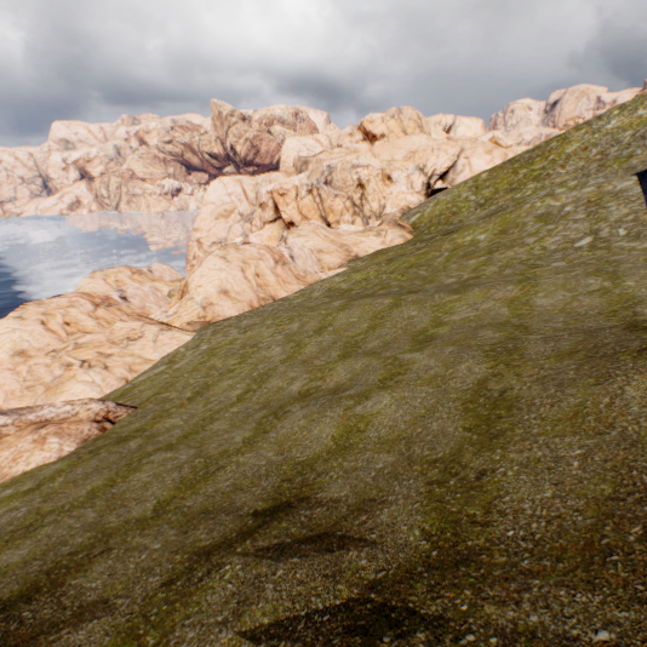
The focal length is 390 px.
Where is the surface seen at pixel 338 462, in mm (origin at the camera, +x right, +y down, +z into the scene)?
(337, 3026, 8368)

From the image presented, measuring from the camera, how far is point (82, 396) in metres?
21.5

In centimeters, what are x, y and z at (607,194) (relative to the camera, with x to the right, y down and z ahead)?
(2089, -944, 2845)

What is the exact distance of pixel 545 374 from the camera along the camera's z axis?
8.32 meters

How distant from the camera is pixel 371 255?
46.7 meters

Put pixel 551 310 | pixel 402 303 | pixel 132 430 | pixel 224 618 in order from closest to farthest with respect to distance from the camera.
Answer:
pixel 224 618, pixel 551 310, pixel 132 430, pixel 402 303

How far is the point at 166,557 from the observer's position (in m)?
6.42

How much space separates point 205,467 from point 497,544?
25.6 feet

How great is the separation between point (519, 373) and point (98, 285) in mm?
54807

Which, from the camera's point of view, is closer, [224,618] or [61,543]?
[224,618]

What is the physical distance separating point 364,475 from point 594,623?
4.57 meters

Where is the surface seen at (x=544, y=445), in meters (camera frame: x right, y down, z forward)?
(3.52, 1.94, 6.09)

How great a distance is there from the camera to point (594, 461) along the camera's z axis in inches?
208

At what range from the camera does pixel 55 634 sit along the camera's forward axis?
515 cm

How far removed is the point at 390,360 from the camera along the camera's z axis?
43.9ft

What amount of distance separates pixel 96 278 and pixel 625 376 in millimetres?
58696

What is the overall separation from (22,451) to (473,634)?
55.4ft

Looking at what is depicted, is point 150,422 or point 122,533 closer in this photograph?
point 122,533

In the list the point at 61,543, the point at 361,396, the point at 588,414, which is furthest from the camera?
the point at 361,396

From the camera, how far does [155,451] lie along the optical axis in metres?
12.5

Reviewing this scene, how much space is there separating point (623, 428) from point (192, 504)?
808cm

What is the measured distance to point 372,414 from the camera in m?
9.97

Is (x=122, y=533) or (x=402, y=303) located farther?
(x=402, y=303)
